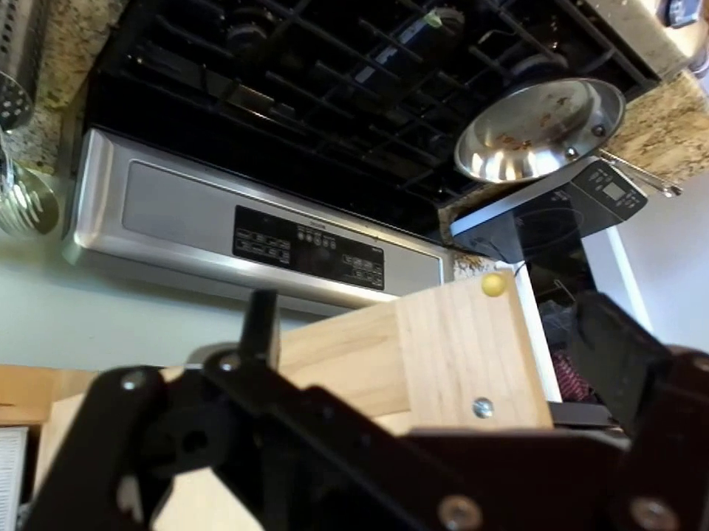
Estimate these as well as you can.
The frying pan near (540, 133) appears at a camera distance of 99.1 cm.
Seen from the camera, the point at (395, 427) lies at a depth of 25.3 cm.
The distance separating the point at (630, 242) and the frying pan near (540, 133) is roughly 147.2 cm.
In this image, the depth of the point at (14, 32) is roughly 54.8 cm.
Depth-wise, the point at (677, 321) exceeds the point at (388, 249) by 97.7 cm.
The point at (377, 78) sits 83.8 cm from the camera.
